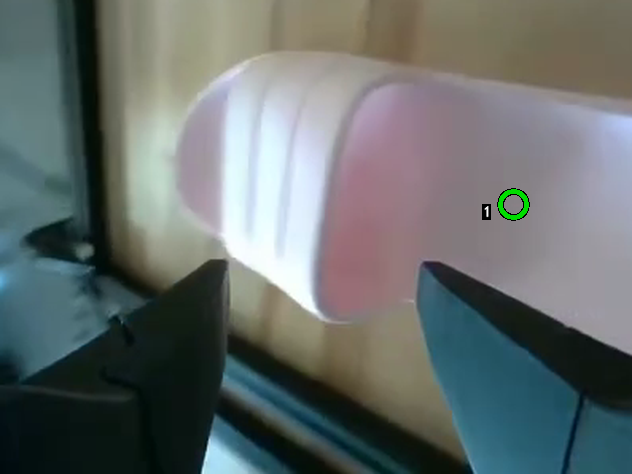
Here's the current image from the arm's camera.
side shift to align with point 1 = right 2.9 in
